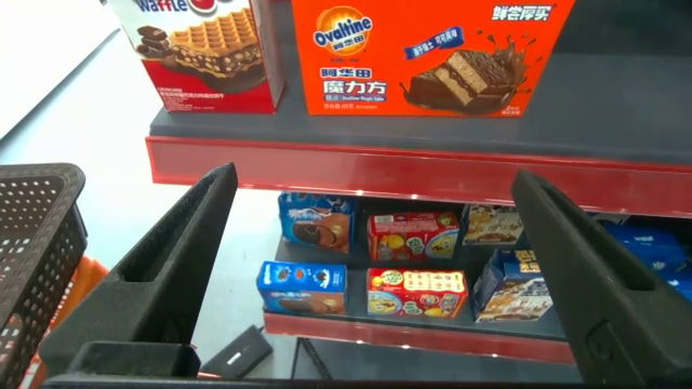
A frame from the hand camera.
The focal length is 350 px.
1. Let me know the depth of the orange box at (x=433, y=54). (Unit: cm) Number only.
22.3
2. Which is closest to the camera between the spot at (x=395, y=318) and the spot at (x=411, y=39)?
spot at (x=411, y=39)
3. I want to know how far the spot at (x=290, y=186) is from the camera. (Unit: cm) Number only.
26.0
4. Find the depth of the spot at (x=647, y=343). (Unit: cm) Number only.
6.9
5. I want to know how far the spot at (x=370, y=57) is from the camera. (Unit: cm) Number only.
23.1
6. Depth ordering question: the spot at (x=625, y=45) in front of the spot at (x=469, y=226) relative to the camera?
Yep.
